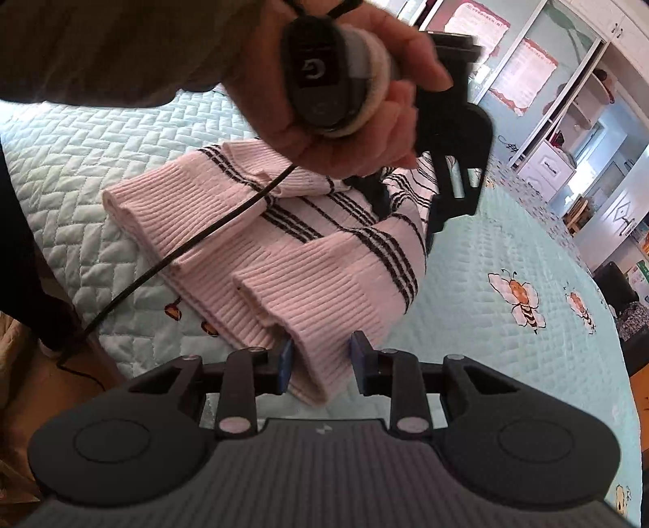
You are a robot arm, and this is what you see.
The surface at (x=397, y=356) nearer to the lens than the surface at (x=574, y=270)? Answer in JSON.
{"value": true}

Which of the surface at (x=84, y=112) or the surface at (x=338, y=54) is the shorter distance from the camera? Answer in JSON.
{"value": "surface at (x=338, y=54)"}

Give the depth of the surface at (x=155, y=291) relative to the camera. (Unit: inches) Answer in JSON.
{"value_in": 6.5}

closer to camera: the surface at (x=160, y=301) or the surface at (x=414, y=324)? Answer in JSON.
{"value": "surface at (x=160, y=301)"}

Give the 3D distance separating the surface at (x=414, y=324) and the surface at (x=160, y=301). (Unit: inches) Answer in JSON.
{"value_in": 7.5}

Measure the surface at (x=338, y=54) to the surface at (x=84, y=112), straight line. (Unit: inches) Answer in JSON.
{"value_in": 13.0}

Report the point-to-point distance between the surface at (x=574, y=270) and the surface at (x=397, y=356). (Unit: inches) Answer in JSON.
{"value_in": 36.1}

